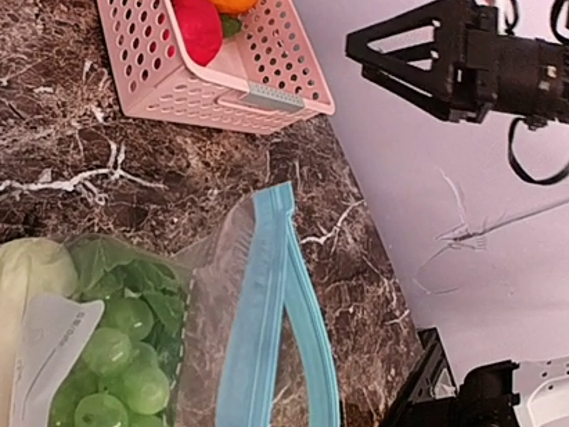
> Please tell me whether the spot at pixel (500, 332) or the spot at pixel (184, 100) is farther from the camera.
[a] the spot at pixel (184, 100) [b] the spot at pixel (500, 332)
b
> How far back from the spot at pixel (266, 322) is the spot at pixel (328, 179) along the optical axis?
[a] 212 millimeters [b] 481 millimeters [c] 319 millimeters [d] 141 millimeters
b
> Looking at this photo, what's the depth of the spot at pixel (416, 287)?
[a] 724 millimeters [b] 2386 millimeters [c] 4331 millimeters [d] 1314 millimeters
a
